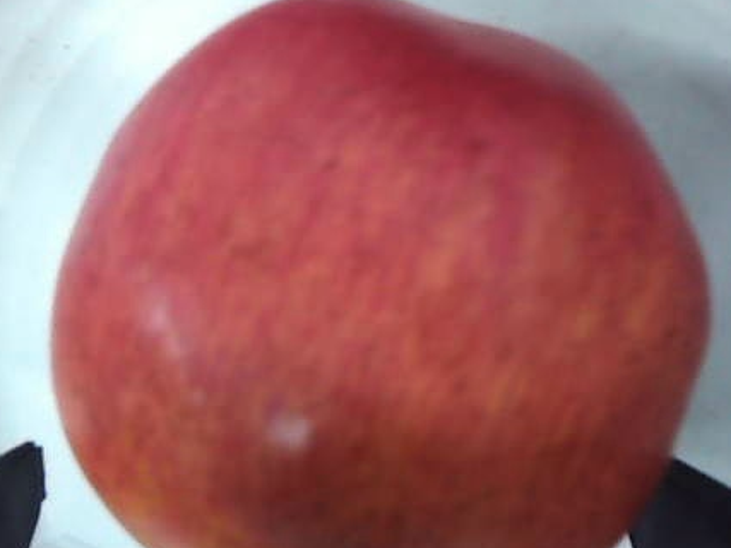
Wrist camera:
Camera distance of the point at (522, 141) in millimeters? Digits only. 80
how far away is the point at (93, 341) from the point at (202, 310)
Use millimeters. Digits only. 15
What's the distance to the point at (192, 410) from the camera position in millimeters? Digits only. 78
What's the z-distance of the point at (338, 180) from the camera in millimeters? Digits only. 77
